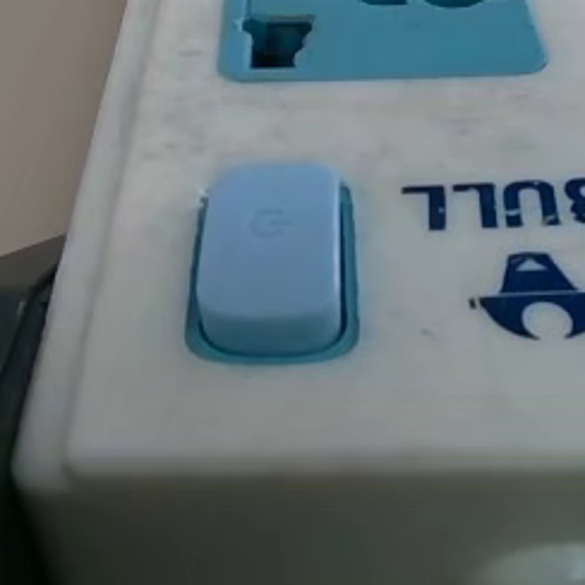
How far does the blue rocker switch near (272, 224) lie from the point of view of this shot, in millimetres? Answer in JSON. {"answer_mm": 73}
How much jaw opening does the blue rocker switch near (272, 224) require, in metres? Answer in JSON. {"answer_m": 0.011}
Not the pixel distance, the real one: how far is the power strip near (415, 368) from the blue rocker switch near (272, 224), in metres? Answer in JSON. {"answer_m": 0.016}
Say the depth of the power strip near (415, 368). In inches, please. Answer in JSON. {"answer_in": 2.6}
